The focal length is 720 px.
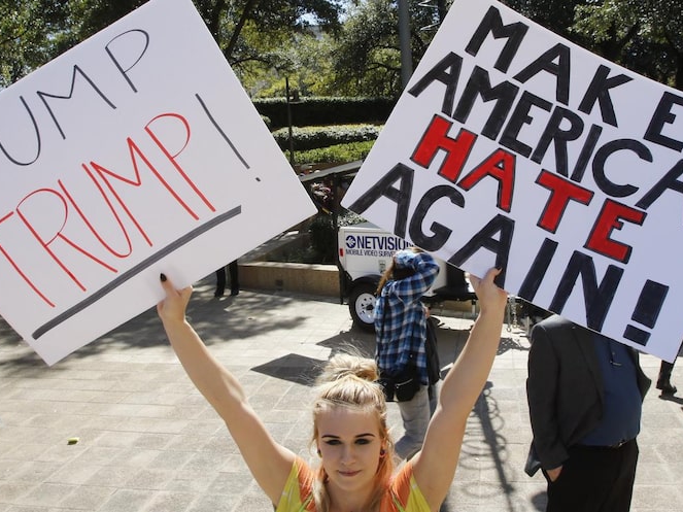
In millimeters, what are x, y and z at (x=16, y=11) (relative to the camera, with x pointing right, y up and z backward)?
(-7858, 5913, -17598)

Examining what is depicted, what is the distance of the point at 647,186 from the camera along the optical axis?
7.18 ft

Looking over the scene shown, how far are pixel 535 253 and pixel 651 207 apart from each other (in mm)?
379

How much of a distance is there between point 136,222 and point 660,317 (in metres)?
1.61

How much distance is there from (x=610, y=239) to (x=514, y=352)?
588 centimetres

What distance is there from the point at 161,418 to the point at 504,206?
5.01 meters

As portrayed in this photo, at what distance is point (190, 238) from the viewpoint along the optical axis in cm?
226

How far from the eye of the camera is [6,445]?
20.1ft

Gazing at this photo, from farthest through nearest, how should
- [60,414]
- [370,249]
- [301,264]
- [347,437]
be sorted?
1. [301,264]
2. [370,249]
3. [60,414]
4. [347,437]

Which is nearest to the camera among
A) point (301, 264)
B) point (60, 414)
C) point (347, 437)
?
point (347, 437)

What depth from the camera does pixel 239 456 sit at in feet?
18.4

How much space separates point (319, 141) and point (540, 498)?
26990 mm

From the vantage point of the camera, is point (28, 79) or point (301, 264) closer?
point (28, 79)

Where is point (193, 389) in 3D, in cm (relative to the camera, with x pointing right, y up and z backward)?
(-147, -132, -717)

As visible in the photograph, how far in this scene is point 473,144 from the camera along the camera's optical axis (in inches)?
89.1

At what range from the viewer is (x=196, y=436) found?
6039 mm

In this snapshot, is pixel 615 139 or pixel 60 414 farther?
pixel 60 414

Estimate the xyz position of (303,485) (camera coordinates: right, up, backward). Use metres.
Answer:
(-0.11, -0.64, -2.03)

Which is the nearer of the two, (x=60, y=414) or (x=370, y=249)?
(x=60, y=414)

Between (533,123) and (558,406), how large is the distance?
152cm

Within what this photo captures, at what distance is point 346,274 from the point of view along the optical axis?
9.54 metres

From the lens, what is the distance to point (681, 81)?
67.9ft

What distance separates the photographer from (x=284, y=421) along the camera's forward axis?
20.5ft
